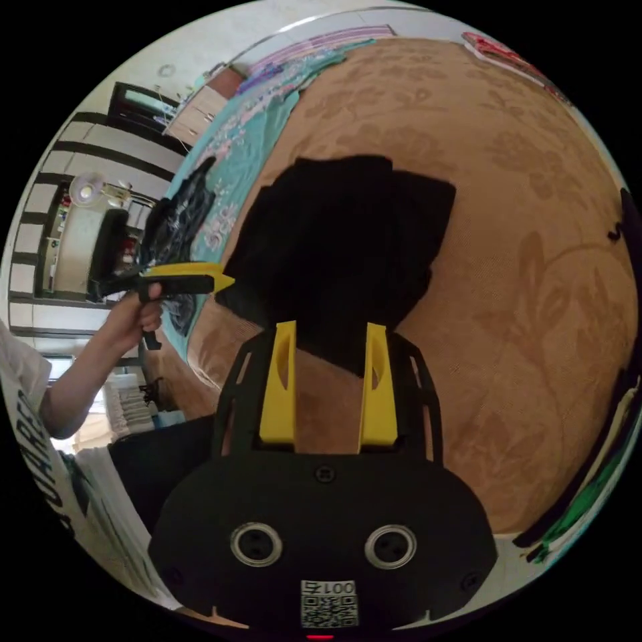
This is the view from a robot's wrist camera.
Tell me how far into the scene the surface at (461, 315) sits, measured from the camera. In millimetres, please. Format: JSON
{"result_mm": 149}

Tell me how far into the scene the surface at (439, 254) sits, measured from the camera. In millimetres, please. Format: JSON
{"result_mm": 160}

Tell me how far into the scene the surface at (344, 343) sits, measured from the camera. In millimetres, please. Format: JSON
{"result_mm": 197}

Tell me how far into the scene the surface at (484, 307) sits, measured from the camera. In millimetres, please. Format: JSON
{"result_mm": 138}

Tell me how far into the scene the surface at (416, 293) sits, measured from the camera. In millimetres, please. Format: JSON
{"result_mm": 168}

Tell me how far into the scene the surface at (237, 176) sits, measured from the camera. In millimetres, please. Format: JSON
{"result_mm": 337}

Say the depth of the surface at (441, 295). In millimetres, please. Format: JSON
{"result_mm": 159}

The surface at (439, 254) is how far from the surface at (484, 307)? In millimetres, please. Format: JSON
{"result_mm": 69}

